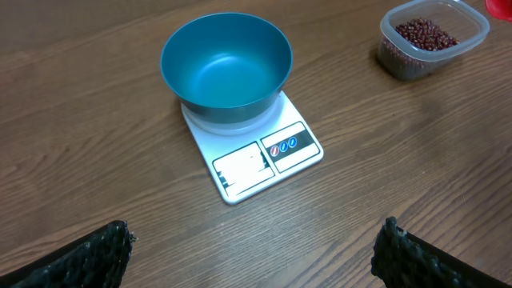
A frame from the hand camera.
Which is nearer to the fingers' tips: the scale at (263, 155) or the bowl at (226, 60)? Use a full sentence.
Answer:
Of the scale at (263, 155) and the bowl at (226, 60), the fingers are closer to the scale.
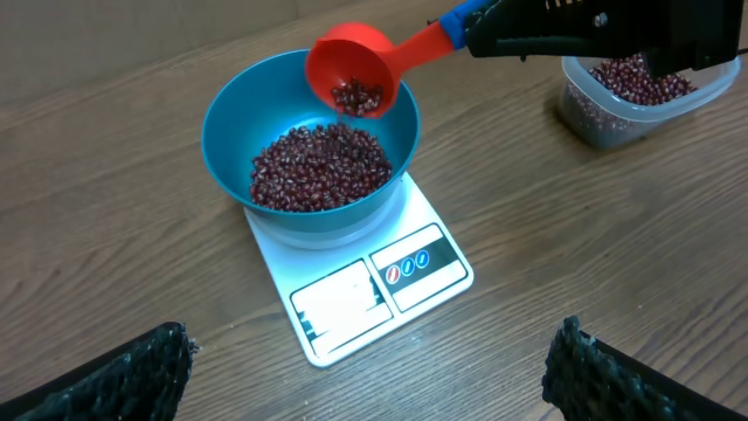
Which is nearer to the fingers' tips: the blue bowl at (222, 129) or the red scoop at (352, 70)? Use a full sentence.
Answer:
Of the blue bowl at (222, 129) and the red scoop at (352, 70), the fingers are closer to the red scoop.
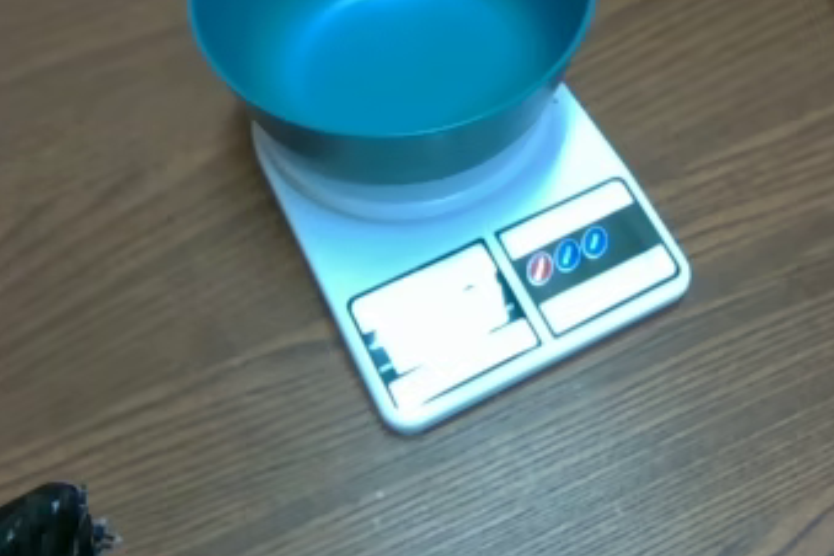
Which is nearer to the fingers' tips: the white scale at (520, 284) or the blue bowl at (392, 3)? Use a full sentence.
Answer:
Of the white scale at (520, 284) and the blue bowl at (392, 3), the fingers are closer to the white scale.
